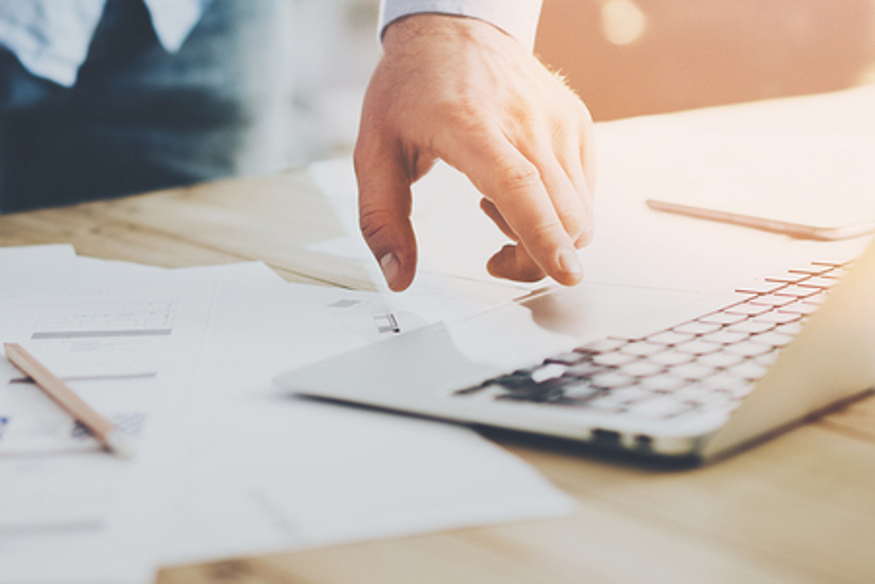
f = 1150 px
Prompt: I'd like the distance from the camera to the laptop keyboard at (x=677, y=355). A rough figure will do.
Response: 19 inches from the camera.

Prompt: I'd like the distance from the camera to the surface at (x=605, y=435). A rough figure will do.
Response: 17 inches from the camera.

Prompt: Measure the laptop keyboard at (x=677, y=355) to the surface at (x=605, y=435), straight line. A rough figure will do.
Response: Just about 3 inches.

